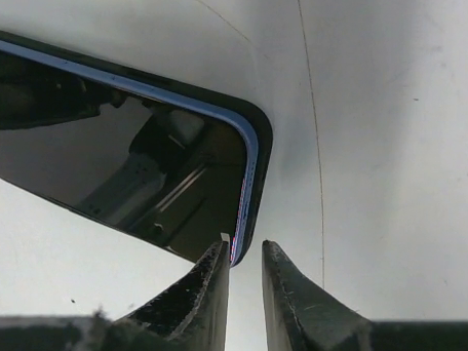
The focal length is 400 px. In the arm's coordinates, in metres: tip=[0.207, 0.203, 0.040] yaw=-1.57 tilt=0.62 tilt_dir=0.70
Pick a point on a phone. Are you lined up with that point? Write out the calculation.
Phone: at (157, 157)
Where the gripper would land if lowered vertically: (271, 212)
Gap right in the image ≈ -0.042 m
Gap up in the image ≈ 0.026 m
Image right, in the arm's axes = (cos(yaw), sin(yaw)) = (cos(-1.57), sin(-1.57)) = (0.001, -1.000)
Image up, in the arm's axes = (-sin(yaw), cos(yaw)) = (1.000, 0.001)
Move = gap right × image right + gap up × image up = -0.042 × (0.001, -1.000) + 0.026 × (1.000, 0.001) = (0.026, 0.042) m
New position = tip + move = (0.207, 0.203) + (0.026, 0.042) = (0.233, 0.245) m
Length of the move = √(0.026² + 0.042²) = 0.049 m
Lined up (within 0.02 m)? 0.049 ≥ 0.02, so no
